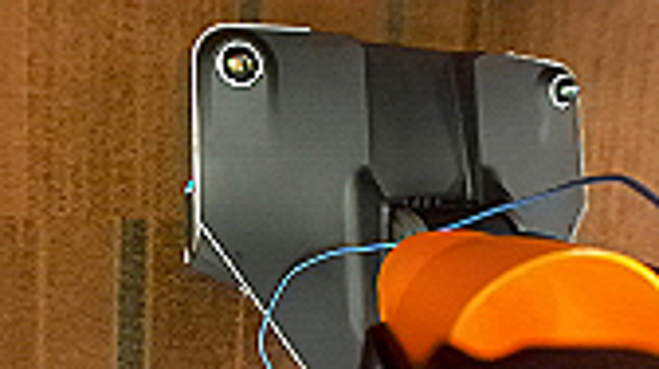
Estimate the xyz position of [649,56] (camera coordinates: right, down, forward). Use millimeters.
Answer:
(1005, -402, 1117)

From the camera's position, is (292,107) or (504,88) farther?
(504,88)

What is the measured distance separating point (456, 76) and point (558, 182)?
26.0 cm

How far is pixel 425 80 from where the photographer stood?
1.772ft

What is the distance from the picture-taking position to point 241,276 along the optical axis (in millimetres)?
419

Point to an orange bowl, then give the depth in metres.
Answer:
[511, 296], 0.168 metres

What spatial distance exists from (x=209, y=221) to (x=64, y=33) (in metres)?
0.478

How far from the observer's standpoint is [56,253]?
63.3 centimetres

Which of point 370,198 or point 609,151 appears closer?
point 370,198

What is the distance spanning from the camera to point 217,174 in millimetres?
420

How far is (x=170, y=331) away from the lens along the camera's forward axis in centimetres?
70.5

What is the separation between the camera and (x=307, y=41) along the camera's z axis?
1.507 feet

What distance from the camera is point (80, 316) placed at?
0.654 m

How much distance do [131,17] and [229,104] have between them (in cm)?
38.0

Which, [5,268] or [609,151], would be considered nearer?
[5,268]

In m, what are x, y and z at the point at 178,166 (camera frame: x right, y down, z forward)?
(-0.289, -0.034, 0.682)

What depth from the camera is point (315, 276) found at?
450mm

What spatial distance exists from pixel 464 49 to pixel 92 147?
0.844 meters

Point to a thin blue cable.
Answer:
(323,257)
